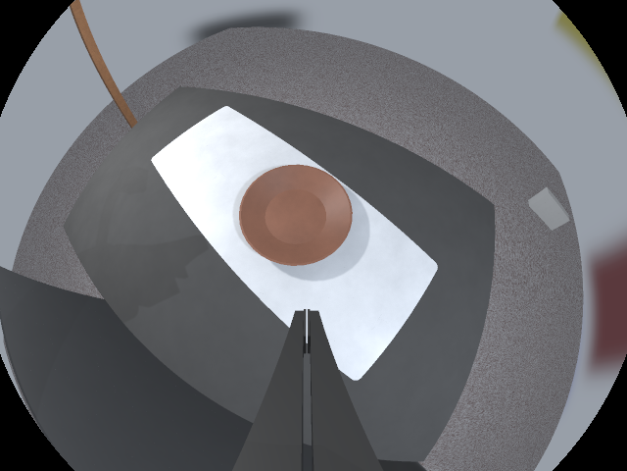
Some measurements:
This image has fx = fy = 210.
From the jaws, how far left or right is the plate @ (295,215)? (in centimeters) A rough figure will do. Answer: left by 2 cm
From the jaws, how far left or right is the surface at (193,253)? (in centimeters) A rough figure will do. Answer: left by 18 cm
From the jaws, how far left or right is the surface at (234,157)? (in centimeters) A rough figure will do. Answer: left by 14 cm
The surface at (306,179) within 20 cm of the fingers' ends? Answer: no
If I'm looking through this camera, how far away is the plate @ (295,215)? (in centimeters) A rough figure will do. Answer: 31 cm
